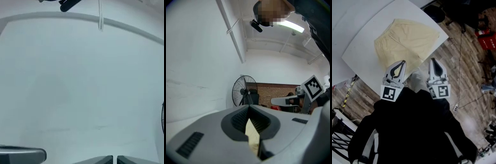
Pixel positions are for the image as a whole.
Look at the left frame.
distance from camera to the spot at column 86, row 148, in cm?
55.0 cm
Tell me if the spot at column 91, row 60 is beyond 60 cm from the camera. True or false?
True
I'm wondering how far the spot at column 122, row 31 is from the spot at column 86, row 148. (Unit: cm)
118.6 cm
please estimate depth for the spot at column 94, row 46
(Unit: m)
0.871 m
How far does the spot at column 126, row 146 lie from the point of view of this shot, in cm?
54.6 cm
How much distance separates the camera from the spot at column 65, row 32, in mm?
902 mm
